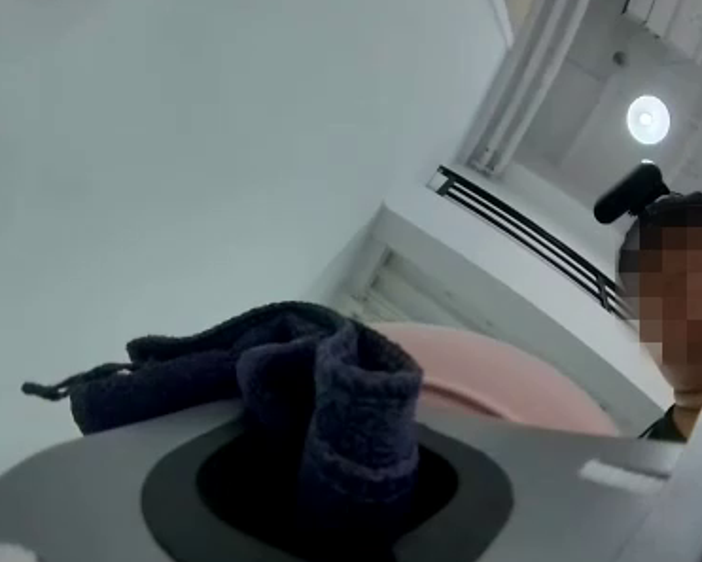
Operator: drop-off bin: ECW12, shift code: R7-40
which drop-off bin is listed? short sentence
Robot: The drop-off bin is ECW12.
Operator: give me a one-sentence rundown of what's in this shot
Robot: A crumpled dark navy cloth lies over a grey surface with a black rounded patch, with a pink curved object behind it and a person with a pixelated face at the right edge.
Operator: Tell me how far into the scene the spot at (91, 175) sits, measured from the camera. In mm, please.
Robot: 236 mm.
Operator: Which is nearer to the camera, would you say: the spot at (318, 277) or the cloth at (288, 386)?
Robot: The cloth at (288, 386).
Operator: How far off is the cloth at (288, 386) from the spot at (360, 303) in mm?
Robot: 1894 mm.
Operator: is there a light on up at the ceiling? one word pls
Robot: Yes
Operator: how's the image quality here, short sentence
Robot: The image is fairly soft and a bit dim, with muted colours.
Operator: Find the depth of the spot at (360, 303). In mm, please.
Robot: 1974 mm.
